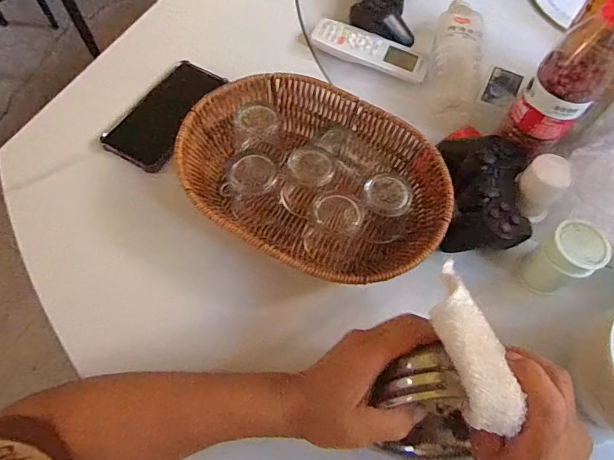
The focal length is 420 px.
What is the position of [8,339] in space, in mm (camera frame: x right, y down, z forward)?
(-252, 93, 358)

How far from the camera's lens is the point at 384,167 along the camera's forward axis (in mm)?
462

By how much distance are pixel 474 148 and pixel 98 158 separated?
41.9cm

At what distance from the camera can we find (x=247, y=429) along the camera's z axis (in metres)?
0.300

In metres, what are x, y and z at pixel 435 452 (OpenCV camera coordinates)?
(0.103, 0.179, 0.335)

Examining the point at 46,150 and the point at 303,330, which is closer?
the point at 303,330

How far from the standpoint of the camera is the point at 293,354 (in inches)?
14.97

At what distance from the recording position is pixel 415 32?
587 millimetres

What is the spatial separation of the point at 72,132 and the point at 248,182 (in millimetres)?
236

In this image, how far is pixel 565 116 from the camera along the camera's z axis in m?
0.407

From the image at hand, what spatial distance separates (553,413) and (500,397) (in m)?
0.040

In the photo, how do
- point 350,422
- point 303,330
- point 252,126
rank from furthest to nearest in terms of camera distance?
point 252,126 → point 303,330 → point 350,422

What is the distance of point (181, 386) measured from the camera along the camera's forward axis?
1.051 feet

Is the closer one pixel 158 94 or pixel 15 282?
pixel 15 282

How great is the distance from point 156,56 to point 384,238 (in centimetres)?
38.6

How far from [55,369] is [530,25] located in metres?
0.756

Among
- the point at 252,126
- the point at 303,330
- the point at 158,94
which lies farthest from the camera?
the point at 158,94

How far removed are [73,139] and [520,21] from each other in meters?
0.649

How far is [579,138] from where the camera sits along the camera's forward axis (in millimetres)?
502

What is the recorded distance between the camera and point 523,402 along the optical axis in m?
0.244

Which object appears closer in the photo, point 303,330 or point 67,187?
point 303,330

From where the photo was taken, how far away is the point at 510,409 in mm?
239

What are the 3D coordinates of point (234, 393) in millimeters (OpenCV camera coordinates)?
(-54, 122, 314)
